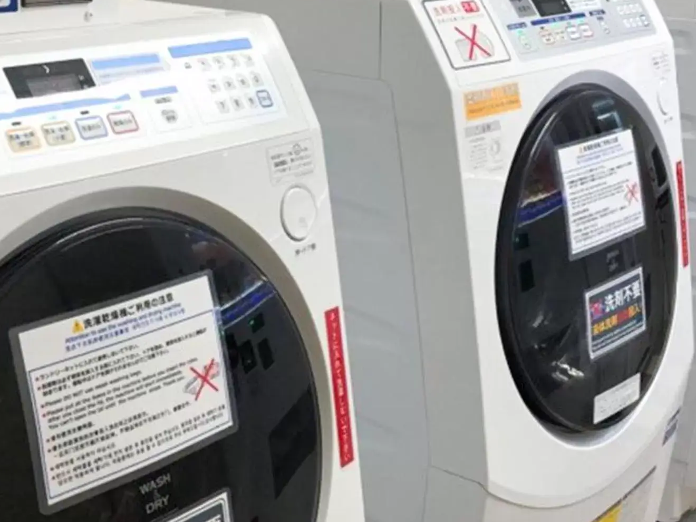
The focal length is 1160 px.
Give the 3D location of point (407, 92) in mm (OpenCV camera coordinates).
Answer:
(80, -229, 1573)

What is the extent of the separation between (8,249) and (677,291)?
134 cm

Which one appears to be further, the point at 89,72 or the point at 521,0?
the point at 521,0

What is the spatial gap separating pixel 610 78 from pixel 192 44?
0.86 m

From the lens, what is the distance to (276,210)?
1.22 m

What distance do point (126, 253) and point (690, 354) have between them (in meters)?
1.29

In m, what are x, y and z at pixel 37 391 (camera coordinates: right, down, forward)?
(-0.28, 0.12, 1.02)

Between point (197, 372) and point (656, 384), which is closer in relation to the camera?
point (197, 372)

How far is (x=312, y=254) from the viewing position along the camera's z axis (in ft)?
4.17

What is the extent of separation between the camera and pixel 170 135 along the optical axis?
112 cm

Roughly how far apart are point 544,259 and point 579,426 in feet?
0.89

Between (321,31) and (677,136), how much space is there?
701mm

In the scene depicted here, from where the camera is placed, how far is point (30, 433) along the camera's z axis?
1.02m

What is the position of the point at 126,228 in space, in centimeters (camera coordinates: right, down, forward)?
(-21, -3, 108)

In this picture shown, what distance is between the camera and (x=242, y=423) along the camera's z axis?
1.21 m

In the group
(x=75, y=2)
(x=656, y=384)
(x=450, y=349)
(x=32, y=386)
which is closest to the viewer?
(x=32, y=386)

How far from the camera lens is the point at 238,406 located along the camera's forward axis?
1.21m

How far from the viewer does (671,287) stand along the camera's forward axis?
2011 mm

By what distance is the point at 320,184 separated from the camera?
1.28 m

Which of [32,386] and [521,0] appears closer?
[32,386]

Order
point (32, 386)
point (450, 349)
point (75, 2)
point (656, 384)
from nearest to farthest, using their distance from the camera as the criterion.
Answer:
point (32, 386) < point (75, 2) < point (450, 349) < point (656, 384)

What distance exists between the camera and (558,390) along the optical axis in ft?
5.72

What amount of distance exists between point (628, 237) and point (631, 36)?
1.07 ft
